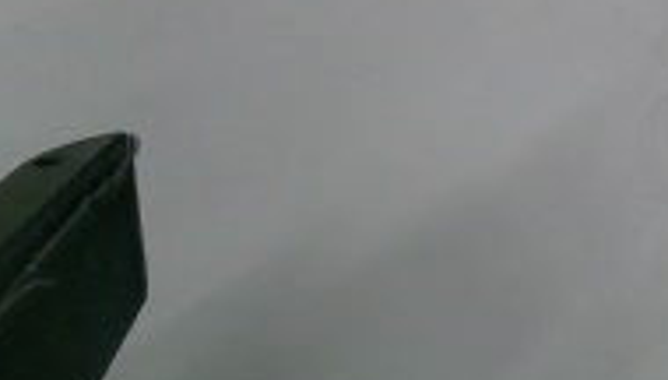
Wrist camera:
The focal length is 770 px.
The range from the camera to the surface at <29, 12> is fifteen centimetres.
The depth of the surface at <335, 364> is thirteen centimetres.
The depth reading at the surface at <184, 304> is thirteen centimetres.
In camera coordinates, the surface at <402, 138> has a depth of fourteen centimetres.
